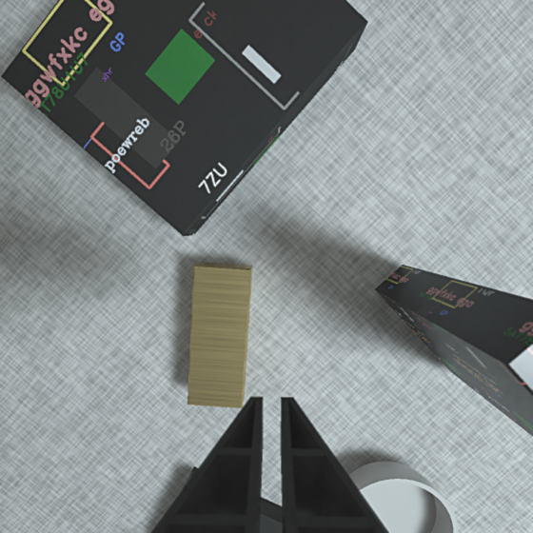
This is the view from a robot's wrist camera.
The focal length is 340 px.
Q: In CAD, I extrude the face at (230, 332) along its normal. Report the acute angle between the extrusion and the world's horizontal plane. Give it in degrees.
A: Approx. 90 degrees
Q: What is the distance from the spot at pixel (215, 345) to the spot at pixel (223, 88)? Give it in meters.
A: Approx. 0.124 m
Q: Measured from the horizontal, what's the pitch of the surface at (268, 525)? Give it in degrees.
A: Approx. 0 degrees
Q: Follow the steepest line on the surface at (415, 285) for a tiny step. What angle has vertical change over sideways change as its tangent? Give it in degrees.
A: Approx. 90 degrees
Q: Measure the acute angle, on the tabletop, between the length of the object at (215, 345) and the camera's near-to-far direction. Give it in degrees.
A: Approx. 1 degree
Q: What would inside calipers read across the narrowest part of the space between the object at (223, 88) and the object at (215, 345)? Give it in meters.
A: Approx. 0.015 m
